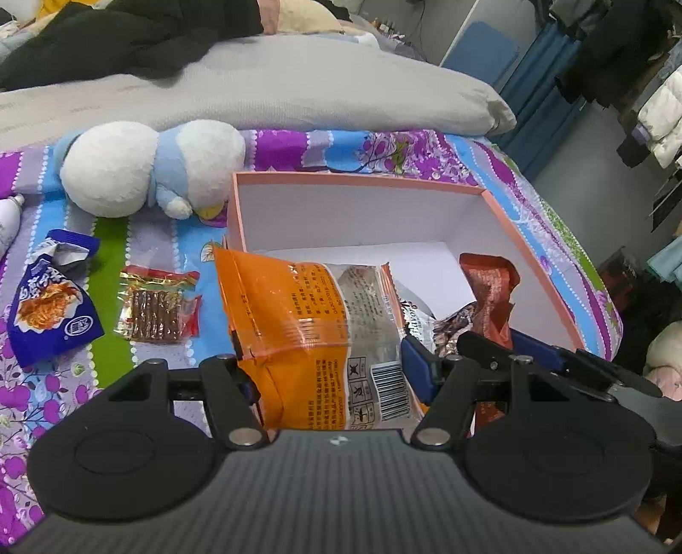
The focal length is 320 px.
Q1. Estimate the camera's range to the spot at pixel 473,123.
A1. Looks like 31 inches.

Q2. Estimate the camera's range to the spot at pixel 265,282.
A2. Looks like 5 inches.

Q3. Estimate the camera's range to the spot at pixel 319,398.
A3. Looks like 5 inches.

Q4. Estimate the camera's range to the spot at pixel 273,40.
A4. Looks like 25 inches.

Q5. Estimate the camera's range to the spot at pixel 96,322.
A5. Looks like 10 inches.

